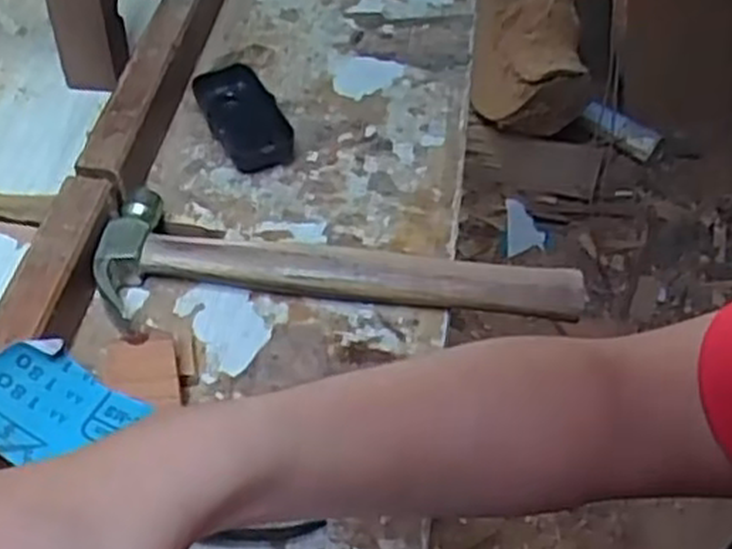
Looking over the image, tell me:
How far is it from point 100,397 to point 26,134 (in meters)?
0.309

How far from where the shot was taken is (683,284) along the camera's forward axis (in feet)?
5.177

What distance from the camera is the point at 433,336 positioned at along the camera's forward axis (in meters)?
0.541

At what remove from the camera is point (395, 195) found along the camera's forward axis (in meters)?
0.627

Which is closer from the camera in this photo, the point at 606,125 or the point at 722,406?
the point at 722,406

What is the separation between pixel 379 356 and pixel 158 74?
1.003 ft

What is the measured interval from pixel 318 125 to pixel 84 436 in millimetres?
336

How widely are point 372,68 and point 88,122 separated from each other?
24.5cm

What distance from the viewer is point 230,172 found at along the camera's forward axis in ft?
2.096

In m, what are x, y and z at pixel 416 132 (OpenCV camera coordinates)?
(0.039, -0.113, 0.680)

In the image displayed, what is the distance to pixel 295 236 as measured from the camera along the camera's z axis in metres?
0.599

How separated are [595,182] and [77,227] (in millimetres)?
1339

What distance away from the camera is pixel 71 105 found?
0.701 m

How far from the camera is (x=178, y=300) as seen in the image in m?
0.555

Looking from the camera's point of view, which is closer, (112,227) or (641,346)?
(641,346)

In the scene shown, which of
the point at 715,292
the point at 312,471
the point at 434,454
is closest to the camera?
the point at 312,471

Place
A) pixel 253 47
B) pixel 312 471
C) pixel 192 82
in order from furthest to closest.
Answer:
pixel 253 47 → pixel 192 82 → pixel 312 471

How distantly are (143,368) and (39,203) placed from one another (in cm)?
21.7

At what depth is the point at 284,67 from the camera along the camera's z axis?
0.739 metres

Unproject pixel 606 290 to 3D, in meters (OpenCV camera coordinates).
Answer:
(0.425, 0.027, 1.545)

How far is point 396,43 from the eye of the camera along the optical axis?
755 millimetres

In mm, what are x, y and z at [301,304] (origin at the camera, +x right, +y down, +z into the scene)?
(-43, 19, 552)

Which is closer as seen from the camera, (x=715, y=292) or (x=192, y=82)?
(x=192, y=82)
